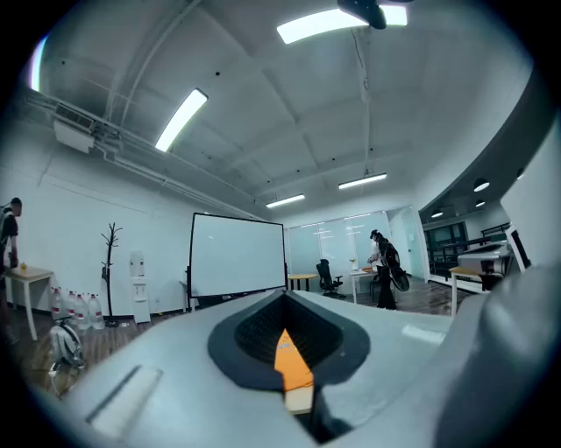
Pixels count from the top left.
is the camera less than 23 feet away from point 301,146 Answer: yes
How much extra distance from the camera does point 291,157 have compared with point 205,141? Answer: 2.8 feet
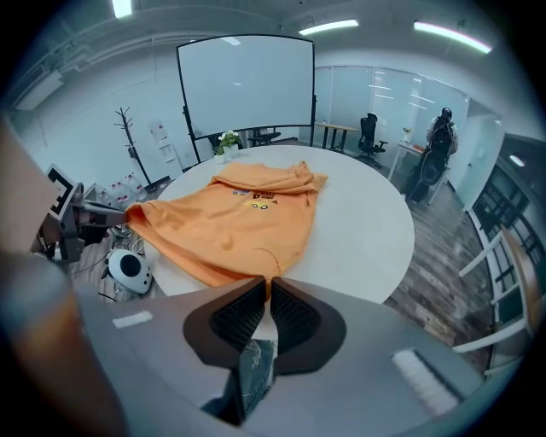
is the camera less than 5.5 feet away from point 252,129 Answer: yes
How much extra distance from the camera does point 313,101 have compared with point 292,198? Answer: 2.1 feet
